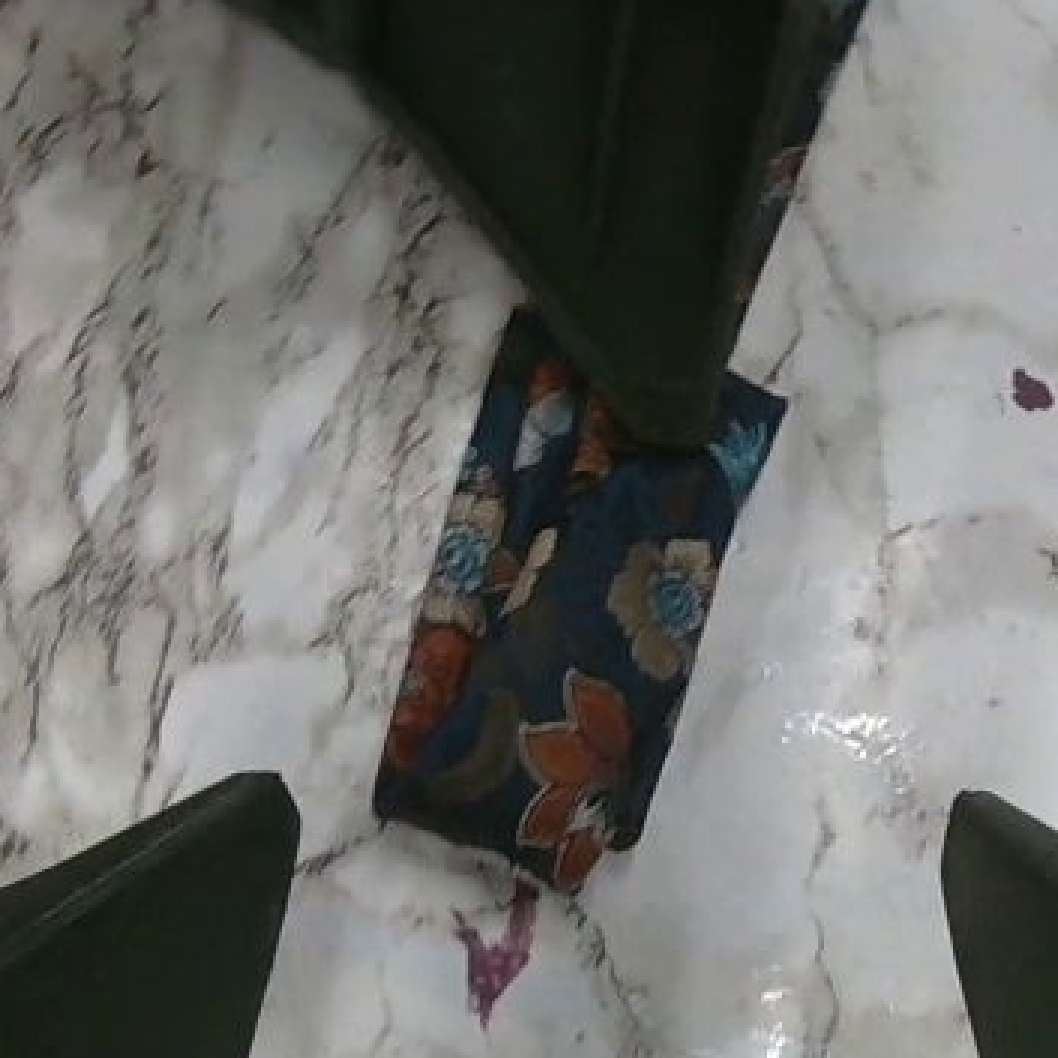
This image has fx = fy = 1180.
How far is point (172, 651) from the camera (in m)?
0.201
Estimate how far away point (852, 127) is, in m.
0.233
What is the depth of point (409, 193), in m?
0.217
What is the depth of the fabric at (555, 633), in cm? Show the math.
Real size ≈ 7.4 cm
Edge pixels: (483, 849), (622, 434)
Size in the image = √((622 - 483)² + (849 - 434)²) = 438 px
Distance from the camera = focal length · real size / size in the image = 1180 · 7.4 / 438 = 19.9 cm
